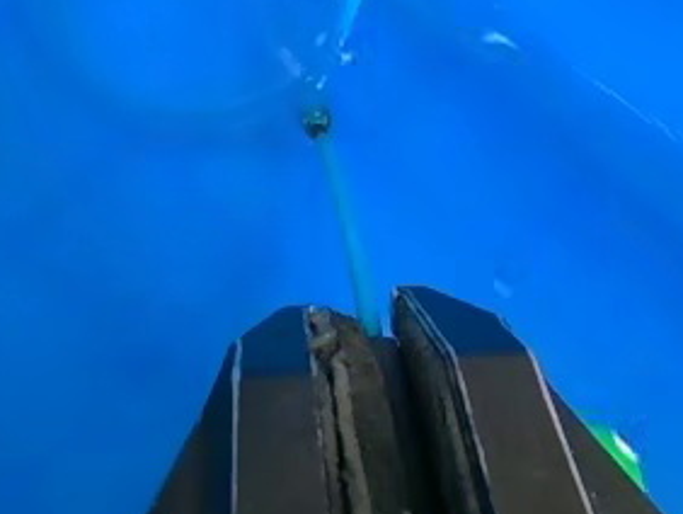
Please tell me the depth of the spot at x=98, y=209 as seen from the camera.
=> I'd estimate 153 millimetres.
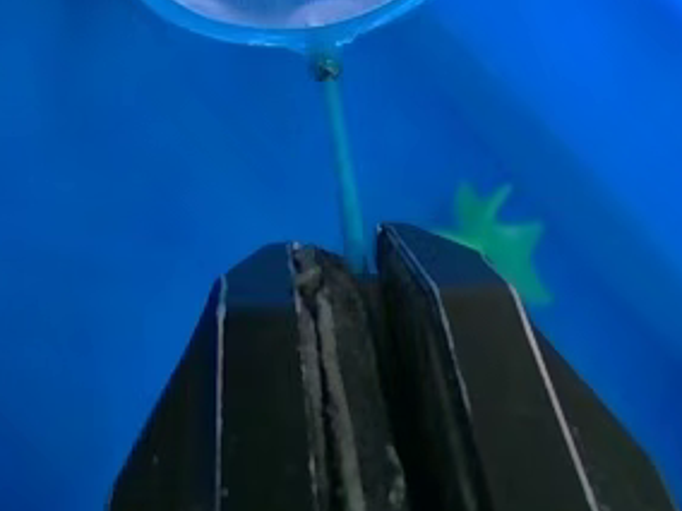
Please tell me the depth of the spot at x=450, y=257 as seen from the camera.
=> I'd estimate 79 millimetres.
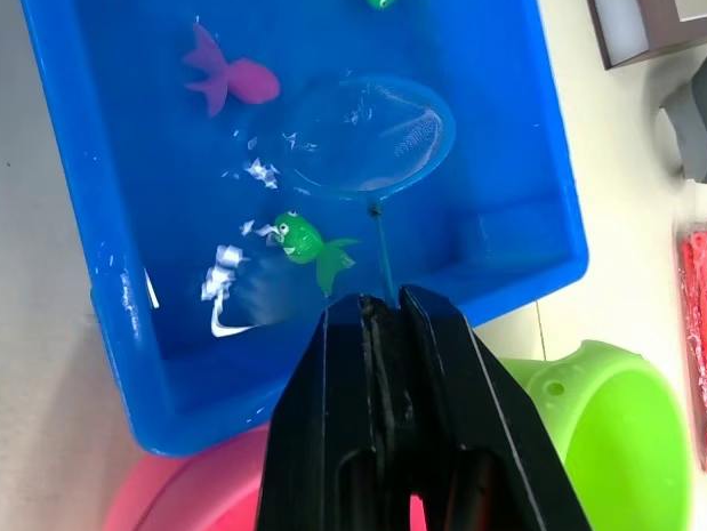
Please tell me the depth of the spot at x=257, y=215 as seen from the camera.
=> I'd estimate 188 millimetres.
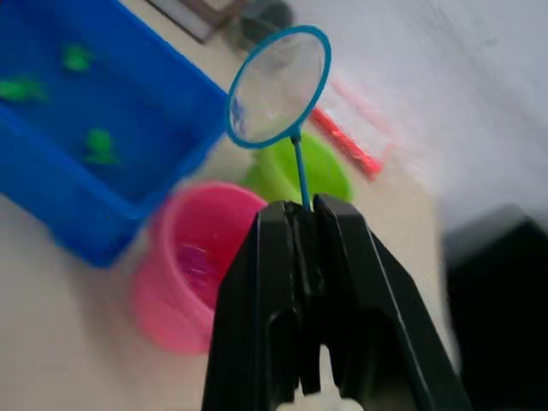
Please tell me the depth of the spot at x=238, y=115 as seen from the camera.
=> I'd estimate 199 millimetres.
